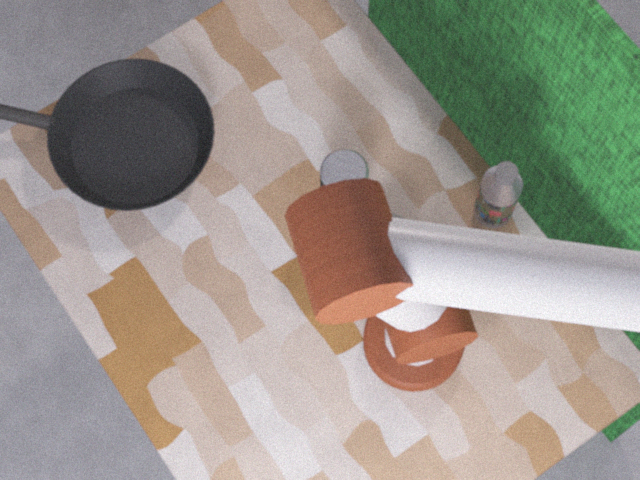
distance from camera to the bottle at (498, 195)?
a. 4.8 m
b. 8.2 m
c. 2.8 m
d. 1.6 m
d
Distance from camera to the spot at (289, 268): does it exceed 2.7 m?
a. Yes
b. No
b
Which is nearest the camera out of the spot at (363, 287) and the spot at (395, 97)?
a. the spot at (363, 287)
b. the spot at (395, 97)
a
